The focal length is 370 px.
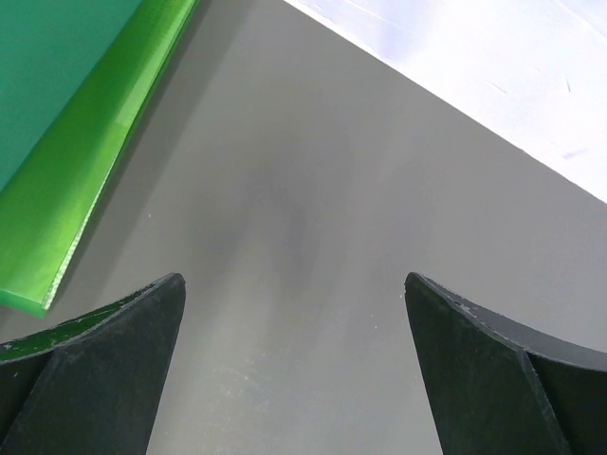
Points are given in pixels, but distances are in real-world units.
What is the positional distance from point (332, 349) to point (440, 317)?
14.9 cm

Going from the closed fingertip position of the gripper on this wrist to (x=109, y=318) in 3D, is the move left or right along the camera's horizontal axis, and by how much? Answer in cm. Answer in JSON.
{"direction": "left", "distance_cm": 4.6}

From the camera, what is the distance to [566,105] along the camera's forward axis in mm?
235

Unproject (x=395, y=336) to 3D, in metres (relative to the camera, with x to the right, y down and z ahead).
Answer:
(0.066, 0.075, 0.263)

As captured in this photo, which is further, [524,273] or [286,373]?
[524,273]

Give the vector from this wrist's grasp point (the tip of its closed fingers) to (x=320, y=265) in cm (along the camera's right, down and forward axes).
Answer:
(1.5, 0.3, 9.9)

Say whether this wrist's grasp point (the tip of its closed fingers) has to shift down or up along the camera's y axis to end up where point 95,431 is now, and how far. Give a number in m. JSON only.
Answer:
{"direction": "down", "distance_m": 0.026}

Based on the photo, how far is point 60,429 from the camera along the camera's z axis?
0.239 ft

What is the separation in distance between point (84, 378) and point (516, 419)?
0.09m

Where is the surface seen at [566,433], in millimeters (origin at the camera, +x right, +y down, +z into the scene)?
(44, 34, 62)

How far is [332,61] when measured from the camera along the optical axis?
0.817ft

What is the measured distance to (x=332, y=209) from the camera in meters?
0.25

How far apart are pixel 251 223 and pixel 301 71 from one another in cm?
10.5

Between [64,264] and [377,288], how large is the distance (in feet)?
0.64

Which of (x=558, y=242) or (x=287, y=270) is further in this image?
(x=558, y=242)

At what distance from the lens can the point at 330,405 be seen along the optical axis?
0.25 metres

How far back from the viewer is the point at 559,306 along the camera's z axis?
11.95 inches

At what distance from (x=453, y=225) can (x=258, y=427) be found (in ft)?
0.64

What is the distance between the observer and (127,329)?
0.10 meters

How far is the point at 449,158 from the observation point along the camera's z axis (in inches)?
10.79

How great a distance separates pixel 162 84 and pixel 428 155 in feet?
0.60

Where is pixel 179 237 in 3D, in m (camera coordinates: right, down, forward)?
(-0.075, 0.004, 0.224)

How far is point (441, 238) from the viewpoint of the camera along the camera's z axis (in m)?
0.27

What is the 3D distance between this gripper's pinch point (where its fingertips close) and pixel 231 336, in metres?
0.10

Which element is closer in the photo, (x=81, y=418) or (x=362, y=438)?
(x=81, y=418)

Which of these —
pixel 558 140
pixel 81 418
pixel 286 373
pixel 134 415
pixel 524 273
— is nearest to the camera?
pixel 81 418

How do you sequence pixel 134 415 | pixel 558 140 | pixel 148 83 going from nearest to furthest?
pixel 134 415 < pixel 148 83 < pixel 558 140
